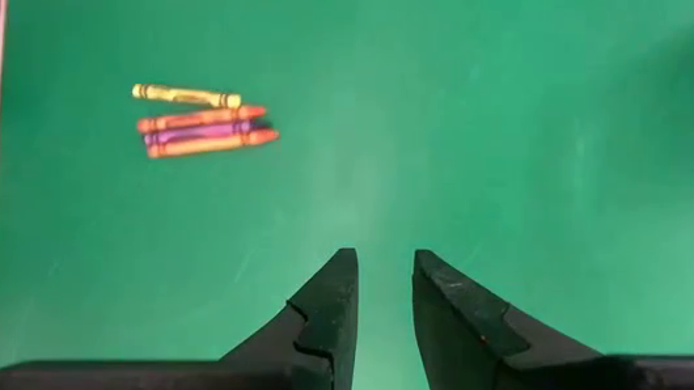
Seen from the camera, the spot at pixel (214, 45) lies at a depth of 12.1 in.
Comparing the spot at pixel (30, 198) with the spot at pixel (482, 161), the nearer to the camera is the spot at pixel (482, 161).
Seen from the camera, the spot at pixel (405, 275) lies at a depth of 10.9 in.
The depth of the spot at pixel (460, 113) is 11.0 in.
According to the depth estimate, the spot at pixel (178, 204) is 11.8 in from the camera.
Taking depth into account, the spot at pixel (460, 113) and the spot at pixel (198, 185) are 7.3 in apart.
